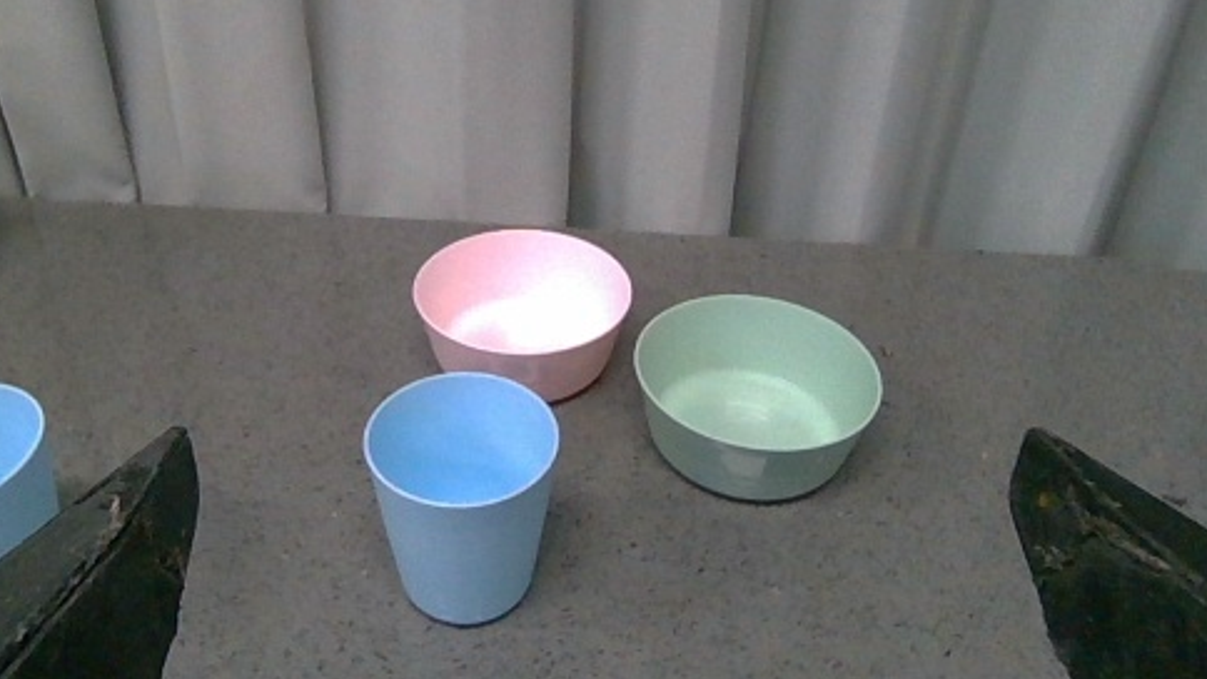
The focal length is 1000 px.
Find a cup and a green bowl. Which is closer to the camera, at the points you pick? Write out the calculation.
Cup: at (460, 445), depth ≈ 43.6 cm
Green bowl: at (759, 388), depth ≈ 53.4 cm
Comparison: 43.6 < 53.4
Closer: cup
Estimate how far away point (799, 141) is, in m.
0.684
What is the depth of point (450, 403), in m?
0.427
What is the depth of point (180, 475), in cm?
9.4
